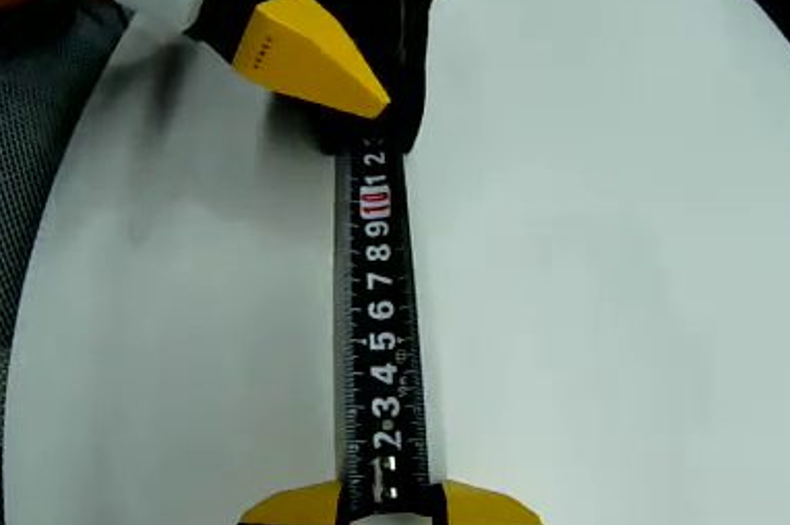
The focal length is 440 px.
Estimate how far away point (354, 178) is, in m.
0.151
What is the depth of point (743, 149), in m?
0.178
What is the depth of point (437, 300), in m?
0.148
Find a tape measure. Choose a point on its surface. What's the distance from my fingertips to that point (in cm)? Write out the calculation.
Where the fingertips would meet: pixel (403, 468), depth ≈ 12.5 cm
Tape measure: pixel (383, 430), depth ≈ 11.1 cm
Ahead = object depth - fingertip depth = 11.1 - 12.5 = -1.4 cm
Right of the fingertips ≈ -0.6 cm
Down from the fingertips ≈ -1.9 cm
Straight-line distance = √(ahead² + right² + down²) = √((-1.4)² + (-0.6)² + (-1.9)²) = 2.4 cm
